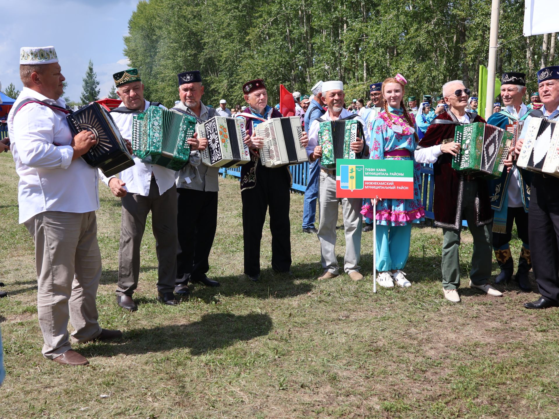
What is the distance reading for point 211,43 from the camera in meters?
42.8

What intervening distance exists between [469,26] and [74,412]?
23.0 metres

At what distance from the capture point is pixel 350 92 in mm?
25875

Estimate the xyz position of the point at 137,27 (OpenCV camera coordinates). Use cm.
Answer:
(-1906, -2454, 6731)

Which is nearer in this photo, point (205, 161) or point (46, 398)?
point (46, 398)

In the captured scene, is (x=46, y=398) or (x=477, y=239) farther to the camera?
(x=477, y=239)

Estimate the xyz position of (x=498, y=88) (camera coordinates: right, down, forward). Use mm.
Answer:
(4290, -2381, 9820)

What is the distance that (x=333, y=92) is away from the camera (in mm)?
5773

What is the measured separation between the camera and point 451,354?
160 inches

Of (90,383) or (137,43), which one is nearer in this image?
(90,383)

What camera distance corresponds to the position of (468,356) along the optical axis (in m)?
4.02

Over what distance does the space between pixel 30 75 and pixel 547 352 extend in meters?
4.51

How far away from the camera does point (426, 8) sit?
76.7 ft

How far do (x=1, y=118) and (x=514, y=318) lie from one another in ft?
46.3

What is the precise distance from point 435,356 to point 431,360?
0.35 feet

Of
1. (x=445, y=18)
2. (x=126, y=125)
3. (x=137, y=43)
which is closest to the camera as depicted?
(x=126, y=125)

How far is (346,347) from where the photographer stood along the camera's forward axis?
421cm

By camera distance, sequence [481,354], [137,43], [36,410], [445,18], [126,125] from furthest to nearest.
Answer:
[137,43] → [445,18] → [126,125] → [481,354] → [36,410]

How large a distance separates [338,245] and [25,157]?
500 centimetres

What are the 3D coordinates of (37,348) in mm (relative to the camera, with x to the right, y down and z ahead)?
(-2038, 1170, 4211)

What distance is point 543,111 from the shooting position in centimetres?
514

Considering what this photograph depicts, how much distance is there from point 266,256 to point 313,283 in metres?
1.41

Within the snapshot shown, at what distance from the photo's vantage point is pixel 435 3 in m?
23.3
